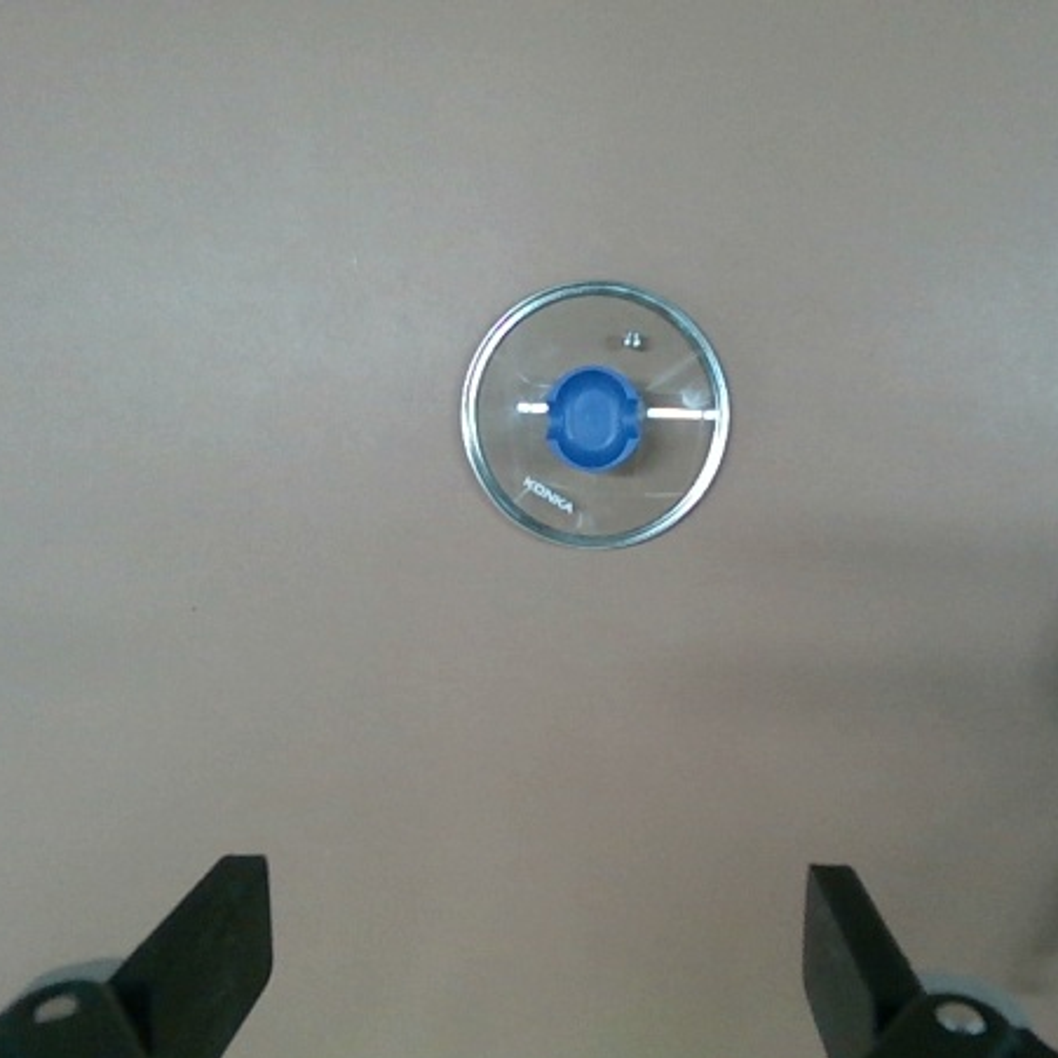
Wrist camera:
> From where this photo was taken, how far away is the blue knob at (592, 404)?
About 0.536m.
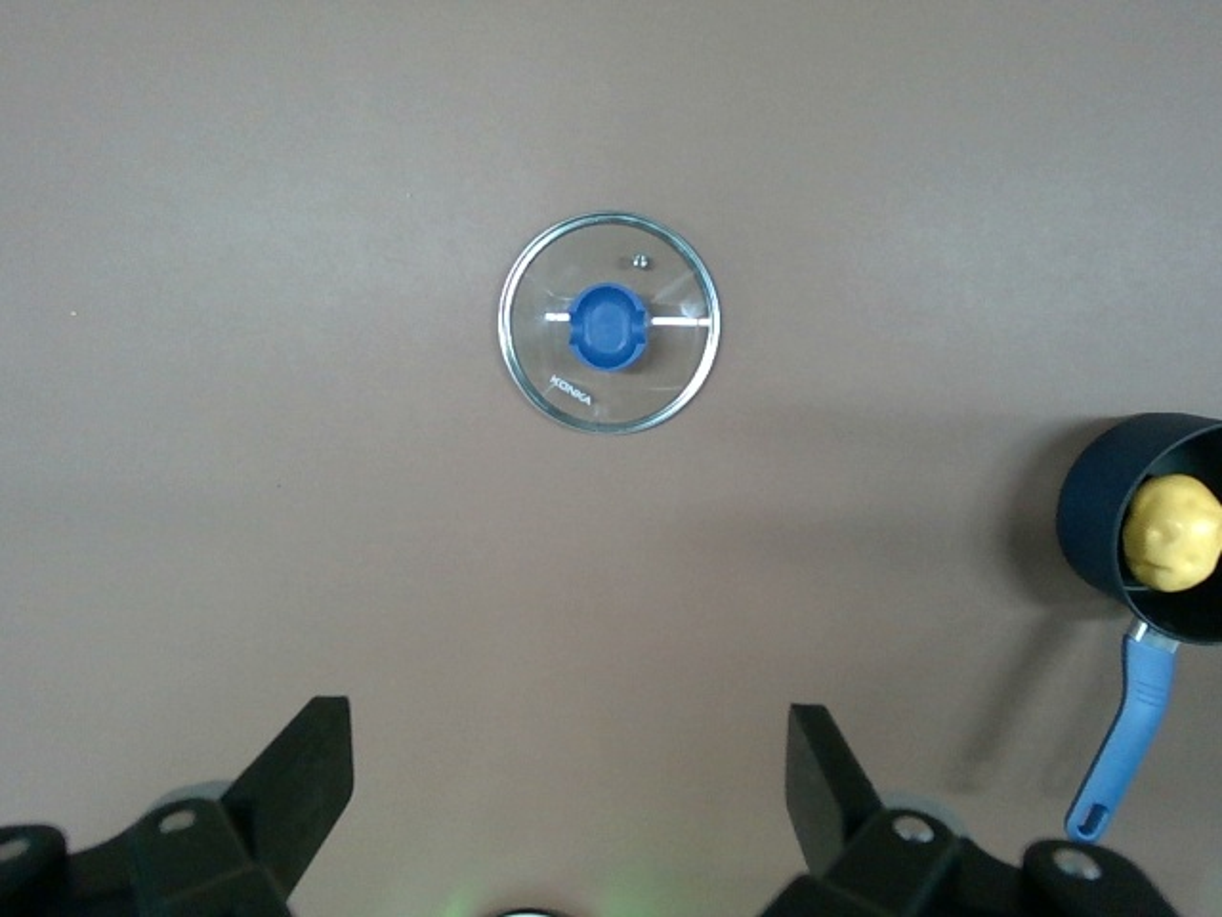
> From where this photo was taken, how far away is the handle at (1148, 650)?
About 0.554m.
